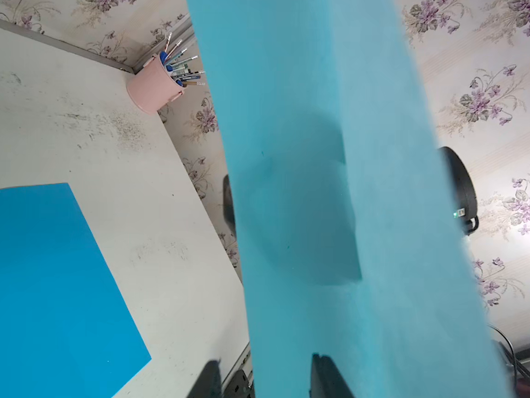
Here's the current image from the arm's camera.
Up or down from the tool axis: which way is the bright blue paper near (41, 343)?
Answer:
Down
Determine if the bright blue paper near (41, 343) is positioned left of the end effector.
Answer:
Yep
